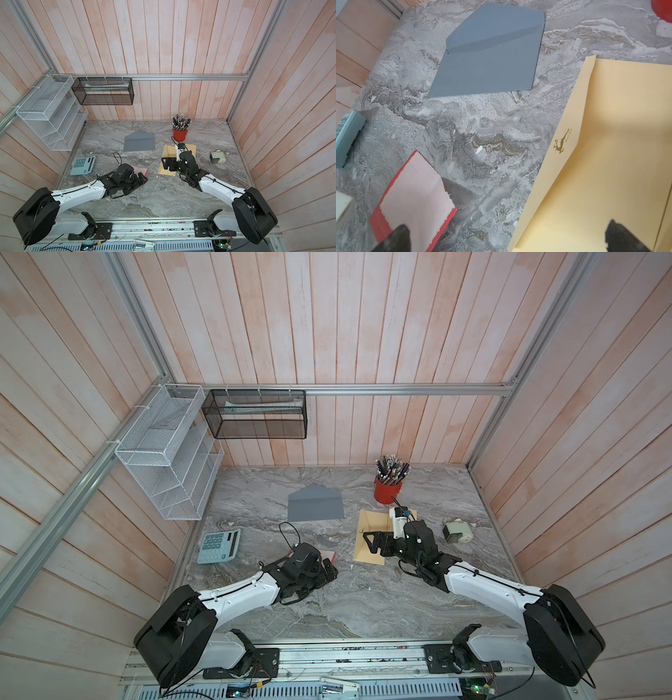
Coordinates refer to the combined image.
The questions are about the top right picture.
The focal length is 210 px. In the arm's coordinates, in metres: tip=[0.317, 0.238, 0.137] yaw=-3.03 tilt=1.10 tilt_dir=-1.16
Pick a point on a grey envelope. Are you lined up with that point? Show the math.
Grey envelope: pixel (492, 59)
Spot straight below the gripper: (584, 246)
Error right in the image ≈ -0.107 m
Error up in the image ≈ 0.258 m
Image right, in the arm's axes = (cos(yaw), sin(yaw)) = (cos(-3.03), sin(-3.03)) = (-0.994, -0.111)
Image up, in the arm's axes = (-sin(yaw), cos(yaw)) = (0.111, -0.994)
Move = error right × image right + error up × image up = -0.107 × (-0.994, -0.111) + 0.258 × (0.111, -0.994) = (0.135, -0.245) m
Target = tip + move = (0.317, 0.238) + (0.135, -0.245) = (0.452, -0.007) m
Distance to move = √(0.135² + (-0.245)²) = 0.280 m
Lined up (within 0.02 m)? 0.280 ≥ 0.02, so no
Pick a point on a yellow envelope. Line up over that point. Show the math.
Yellow envelope: pixel (608, 142)
Spot straight below the gripper: (584, 246)
Error right in the image ≈ 0.039 m
Error up in the image ≈ 0.084 m
Image right, in the arm's axes = (cos(yaw), sin(yaw)) = (cos(-3.03), sin(-3.03)) = (-0.994, -0.111)
Image up, in the arm's axes = (-sin(yaw), cos(yaw)) = (0.111, -0.994)
Move = error right × image right + error up × image up = 0.039 × (-0.994, -0.111) + 0.084 × (0.111, -0.994) = (-0.029, -0.088) m
Target = tip + move = (0.317, 0.238) + (-0.029, -0.088) = (0.288, 0.150) m
Distance to move = √((-0.029)² + (-0.088)²) = 0.093 m
Lined up to begin with (within 0.02 m)? 0.093 ≥ 0.02, so no
